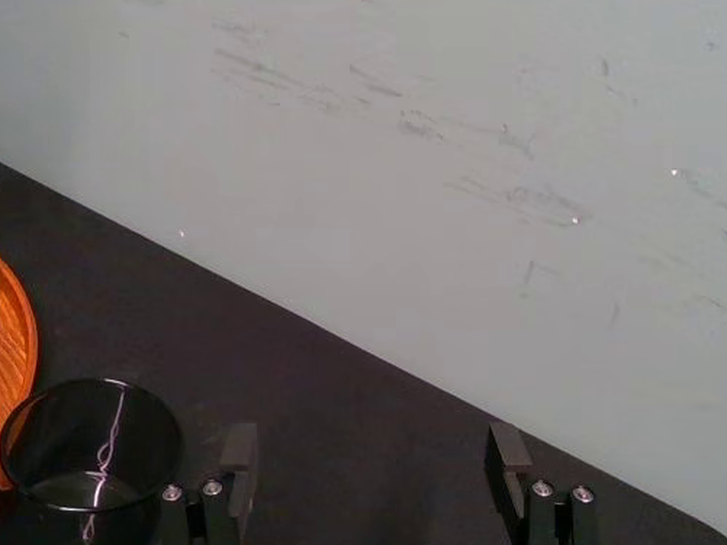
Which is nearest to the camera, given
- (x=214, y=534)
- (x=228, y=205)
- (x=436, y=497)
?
(x=214, y=534)

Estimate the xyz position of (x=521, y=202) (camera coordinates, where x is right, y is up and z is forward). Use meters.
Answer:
(0.105, 0.047, 0.381)

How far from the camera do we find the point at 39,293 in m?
0.35

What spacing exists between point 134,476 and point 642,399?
1.092 ft

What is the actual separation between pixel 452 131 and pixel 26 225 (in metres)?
0.31

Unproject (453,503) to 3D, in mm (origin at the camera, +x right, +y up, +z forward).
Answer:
(52, -134, 332)

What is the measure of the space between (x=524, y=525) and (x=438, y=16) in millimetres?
309

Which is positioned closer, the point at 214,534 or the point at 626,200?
the point at 214,534

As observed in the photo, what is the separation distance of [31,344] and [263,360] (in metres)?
0.14

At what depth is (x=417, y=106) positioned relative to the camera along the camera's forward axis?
1.243 ft

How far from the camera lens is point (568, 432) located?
0.42 meters

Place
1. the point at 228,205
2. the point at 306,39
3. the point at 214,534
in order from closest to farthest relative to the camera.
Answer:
the point at 214,534, the point at 306,39, the point at 228,205

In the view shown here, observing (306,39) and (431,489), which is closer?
(431,489)

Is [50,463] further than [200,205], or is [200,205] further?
[200,205]

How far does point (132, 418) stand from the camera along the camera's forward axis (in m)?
0.25

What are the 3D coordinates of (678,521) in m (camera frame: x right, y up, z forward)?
(0.219, -0.173, 0.398)

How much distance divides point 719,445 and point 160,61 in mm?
485

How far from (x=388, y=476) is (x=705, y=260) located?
9.47 inches

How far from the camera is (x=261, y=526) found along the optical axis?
273mm

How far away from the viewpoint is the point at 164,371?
0.34 metres

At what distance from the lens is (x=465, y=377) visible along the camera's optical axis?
1.415 feet

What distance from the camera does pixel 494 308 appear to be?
16.09 inches

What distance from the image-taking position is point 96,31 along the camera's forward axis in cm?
42.3
